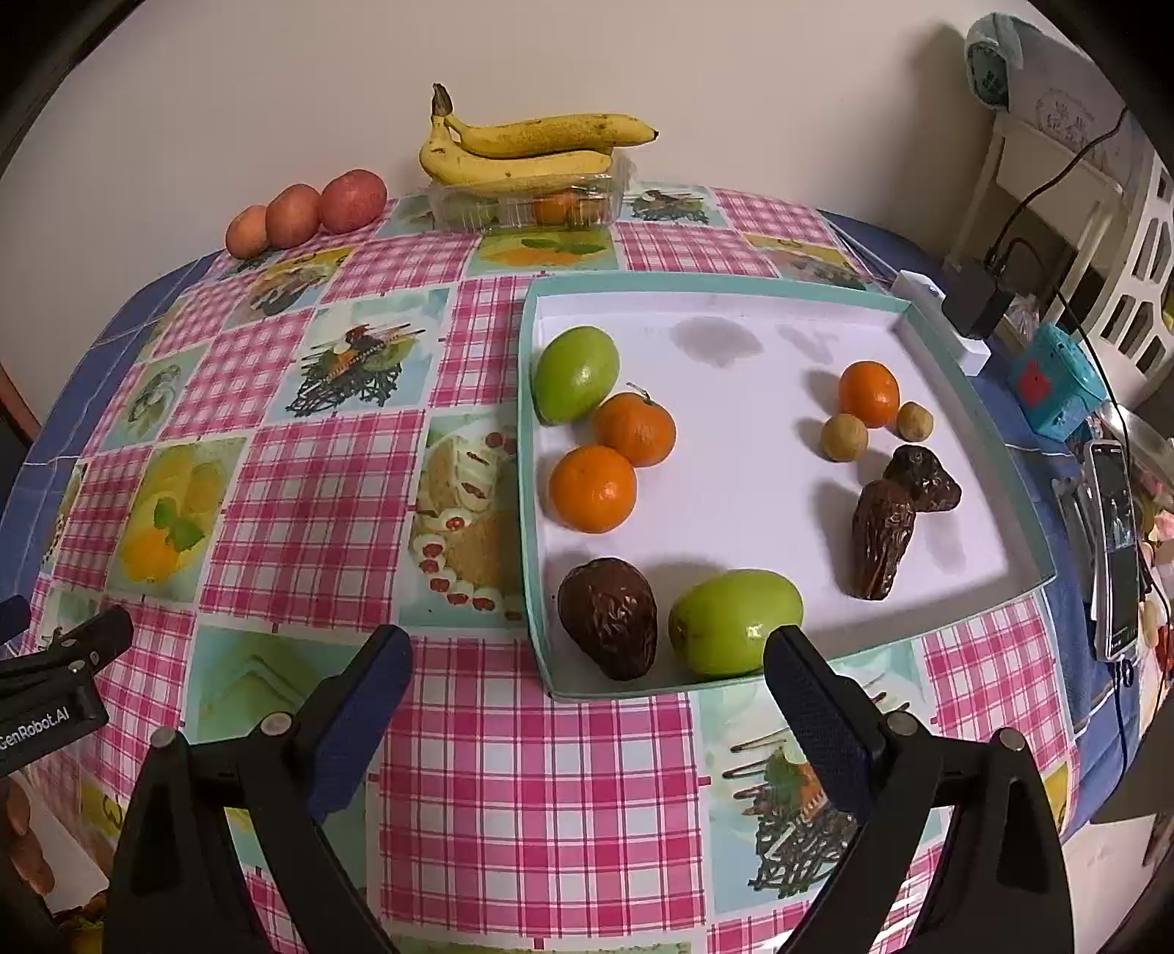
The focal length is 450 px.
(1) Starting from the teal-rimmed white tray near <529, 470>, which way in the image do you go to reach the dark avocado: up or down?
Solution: Down.
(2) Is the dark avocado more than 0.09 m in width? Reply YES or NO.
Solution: NO.
